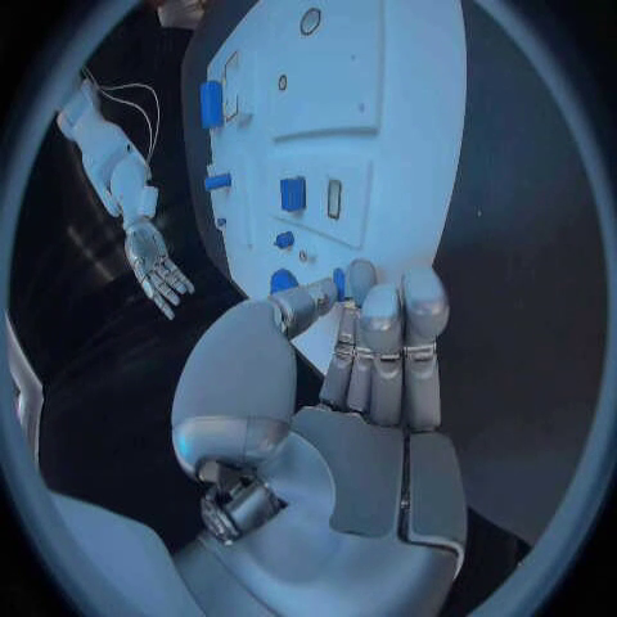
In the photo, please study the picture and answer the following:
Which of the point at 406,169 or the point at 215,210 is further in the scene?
the point at 215,210

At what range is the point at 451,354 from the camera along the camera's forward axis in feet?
0.362

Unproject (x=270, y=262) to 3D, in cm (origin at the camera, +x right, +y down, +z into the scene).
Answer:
(-5.7, -5.2, 24.9)

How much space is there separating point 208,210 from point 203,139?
0.487 ft

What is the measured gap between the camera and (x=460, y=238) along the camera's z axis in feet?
0.263

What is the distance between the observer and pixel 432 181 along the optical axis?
79mm

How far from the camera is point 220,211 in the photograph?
28.7 cm

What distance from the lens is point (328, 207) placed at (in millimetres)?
132

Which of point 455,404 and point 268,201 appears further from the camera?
point 268,201

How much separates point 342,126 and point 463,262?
0.106 metres

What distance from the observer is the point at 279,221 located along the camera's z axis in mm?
195

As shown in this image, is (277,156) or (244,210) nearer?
(277,156)

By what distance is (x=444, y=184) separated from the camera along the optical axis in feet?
0.244

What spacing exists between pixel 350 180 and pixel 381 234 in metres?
0.038

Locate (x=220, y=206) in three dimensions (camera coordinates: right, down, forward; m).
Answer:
(-0.164, -0.148, 0.279)

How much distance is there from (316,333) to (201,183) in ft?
1.445

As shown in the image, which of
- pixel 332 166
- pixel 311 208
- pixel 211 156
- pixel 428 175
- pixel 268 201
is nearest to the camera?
pixel 428 175

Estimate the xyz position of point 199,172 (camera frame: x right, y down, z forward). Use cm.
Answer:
(-28.9, -28.3, 35.8)

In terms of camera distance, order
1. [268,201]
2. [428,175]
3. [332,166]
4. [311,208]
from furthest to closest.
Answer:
1. [268,201]
2. [311,208]
3. [332,166]
4. [428,175]

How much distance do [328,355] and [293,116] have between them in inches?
8.42

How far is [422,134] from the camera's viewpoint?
0.230 feet

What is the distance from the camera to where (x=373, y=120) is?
0.080 m
